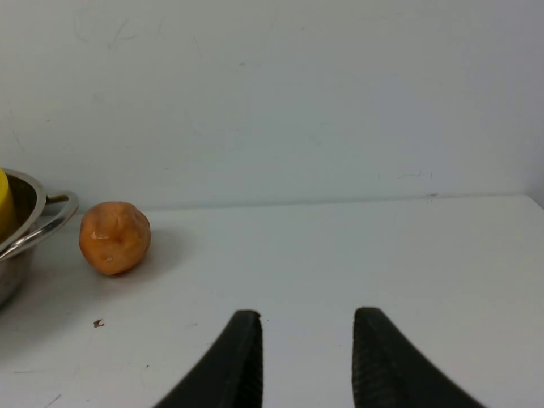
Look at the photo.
How far is the spot at pixel (85,106) from where the picture was taken?
Answer: 21.7 inches
From the camera, how far is the spot at pixel (466,111)?
Answer: 21.6 inches
Looking at this photo, is the spot at pixel (538,140) farther from the camera than the spot at pixel (49,301)? Answer yes or no.
Answer: yes
